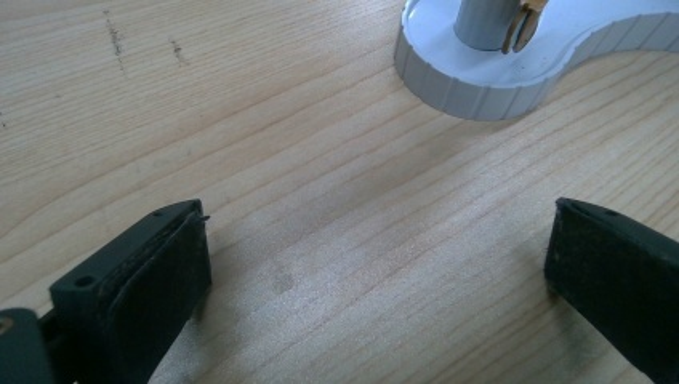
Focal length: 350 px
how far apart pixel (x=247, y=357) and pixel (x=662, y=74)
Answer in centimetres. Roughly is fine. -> Roughly 17 cm.
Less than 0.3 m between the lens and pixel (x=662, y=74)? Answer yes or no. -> Yes.
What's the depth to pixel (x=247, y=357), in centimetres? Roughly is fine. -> Roughly 9 cm.
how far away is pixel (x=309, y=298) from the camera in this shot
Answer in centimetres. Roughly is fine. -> Roughly 9 cm.
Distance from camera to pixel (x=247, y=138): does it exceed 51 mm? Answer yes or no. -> Yes.
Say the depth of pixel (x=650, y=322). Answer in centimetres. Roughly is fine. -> Roughly 6 cm.
